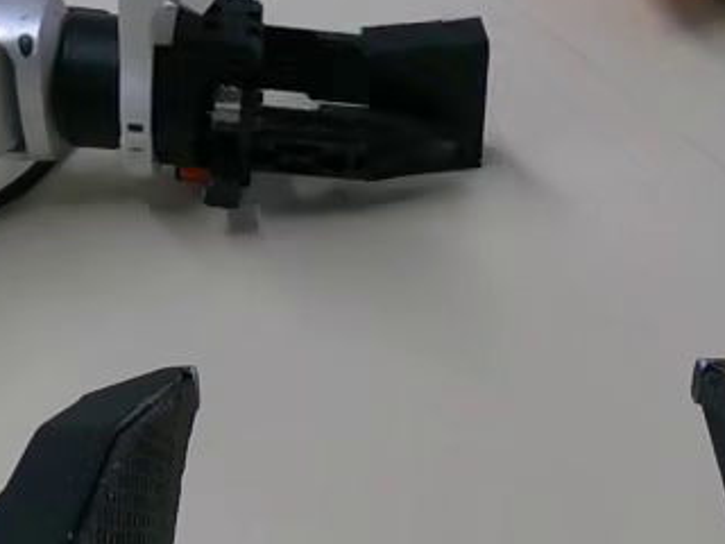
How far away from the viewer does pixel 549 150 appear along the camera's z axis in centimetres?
36.4

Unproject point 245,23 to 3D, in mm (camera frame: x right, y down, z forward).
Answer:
(-39, -83, 302)

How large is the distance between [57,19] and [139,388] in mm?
250

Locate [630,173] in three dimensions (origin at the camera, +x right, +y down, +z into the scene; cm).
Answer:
(10.5, -3.8, 35.2)

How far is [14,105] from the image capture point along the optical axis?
11.99 inches

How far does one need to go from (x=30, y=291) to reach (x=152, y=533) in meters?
0.247

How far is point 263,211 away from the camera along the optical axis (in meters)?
0.338

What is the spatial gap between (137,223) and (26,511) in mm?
276

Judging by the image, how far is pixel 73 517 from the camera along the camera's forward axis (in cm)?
6.6

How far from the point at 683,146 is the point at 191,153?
0.651 feet

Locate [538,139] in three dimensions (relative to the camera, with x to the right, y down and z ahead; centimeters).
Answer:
(7.2, -5.4, 36.9)

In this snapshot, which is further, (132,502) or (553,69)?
(553,69)

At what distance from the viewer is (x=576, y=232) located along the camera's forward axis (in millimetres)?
326

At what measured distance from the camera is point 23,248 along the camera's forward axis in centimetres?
32.6

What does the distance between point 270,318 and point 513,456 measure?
0.094 metres

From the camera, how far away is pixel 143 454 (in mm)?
82

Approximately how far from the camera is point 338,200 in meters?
0.342

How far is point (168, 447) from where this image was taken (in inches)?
3.59

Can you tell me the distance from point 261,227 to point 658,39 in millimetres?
225
